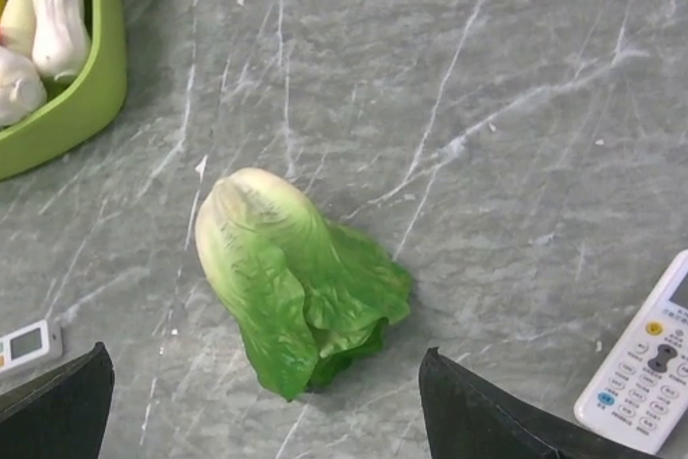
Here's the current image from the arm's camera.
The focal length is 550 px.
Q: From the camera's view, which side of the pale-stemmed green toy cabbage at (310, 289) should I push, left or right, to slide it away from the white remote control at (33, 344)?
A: left
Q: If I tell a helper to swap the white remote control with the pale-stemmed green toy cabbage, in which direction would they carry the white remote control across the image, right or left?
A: right
